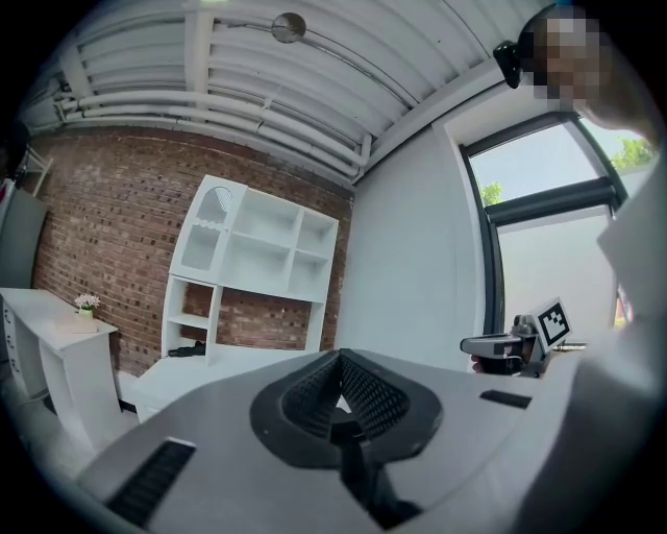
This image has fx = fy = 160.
The depth of the point at column 352, row 224 is 162.1 cm.
The distance between the lens and the point at column 420, row 187 is 93.1 cm.
The nearer to the camera, of the point at column 459, row 187 and the point at column 224, row 218, is the point at column 459, row 187.
